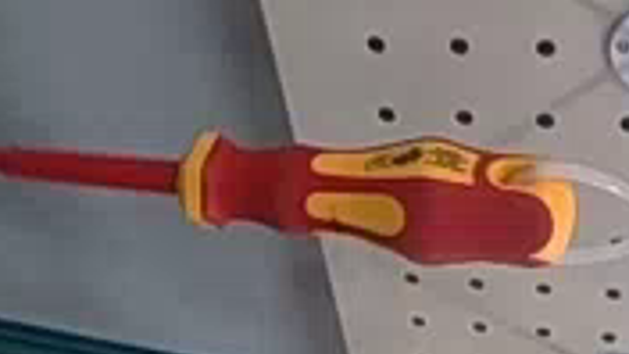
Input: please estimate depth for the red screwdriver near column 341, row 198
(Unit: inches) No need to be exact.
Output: Around 8 in.
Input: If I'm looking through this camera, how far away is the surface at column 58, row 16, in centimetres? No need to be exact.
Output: Estimated at 34 cm.
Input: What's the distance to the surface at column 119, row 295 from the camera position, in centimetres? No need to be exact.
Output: Its depth is about 46 cm.
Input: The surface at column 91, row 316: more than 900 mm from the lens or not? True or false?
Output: false
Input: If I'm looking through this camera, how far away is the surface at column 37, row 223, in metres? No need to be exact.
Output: Looks like 0.44 m.
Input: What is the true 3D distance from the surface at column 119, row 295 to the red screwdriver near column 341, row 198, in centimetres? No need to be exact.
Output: It comes to 30 cm.
